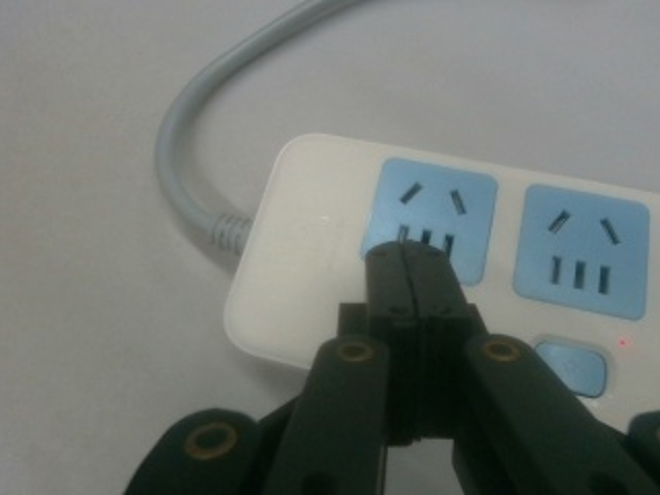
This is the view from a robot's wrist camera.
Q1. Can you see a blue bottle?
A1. No

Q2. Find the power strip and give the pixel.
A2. (545,269)

